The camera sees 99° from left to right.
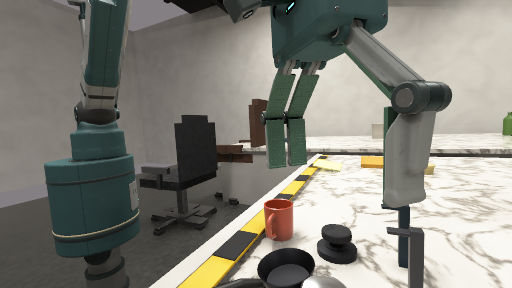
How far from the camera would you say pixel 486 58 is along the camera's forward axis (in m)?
3.353

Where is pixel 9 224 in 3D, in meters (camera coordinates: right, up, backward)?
(-2.966, -0.969, -2.635)

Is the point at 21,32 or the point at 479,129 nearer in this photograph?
the point at 479,129

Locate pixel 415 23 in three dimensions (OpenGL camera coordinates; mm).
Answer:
(2679, 2024, -3679)

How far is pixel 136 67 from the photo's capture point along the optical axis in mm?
6654

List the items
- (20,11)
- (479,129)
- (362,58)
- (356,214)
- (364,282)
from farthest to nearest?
(20,11), (479,129), (356,214), (364,282), (362,58)

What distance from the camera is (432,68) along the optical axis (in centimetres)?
364.4

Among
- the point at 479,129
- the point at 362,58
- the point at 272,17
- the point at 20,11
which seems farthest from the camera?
the point at 20,11

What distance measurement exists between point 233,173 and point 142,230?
120.8 cm

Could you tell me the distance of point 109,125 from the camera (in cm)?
87.6

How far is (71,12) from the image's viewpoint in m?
5.165

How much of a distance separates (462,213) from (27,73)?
673.7cm

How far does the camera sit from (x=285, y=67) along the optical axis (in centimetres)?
25.6

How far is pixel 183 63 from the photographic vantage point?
5.884 metres

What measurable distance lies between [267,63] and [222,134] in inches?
80.01

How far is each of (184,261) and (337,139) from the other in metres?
3.195

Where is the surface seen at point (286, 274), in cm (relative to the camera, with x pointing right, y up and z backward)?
(6.0, -25.6, -43.0)

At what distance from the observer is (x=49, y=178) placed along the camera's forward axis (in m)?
0.772

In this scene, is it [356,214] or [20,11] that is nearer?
[356,214]

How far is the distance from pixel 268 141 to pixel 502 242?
0.647 metres

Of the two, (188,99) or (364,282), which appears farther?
(188,99)

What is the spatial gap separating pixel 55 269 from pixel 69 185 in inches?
61.82

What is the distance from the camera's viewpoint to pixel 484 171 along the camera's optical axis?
1.147 metres
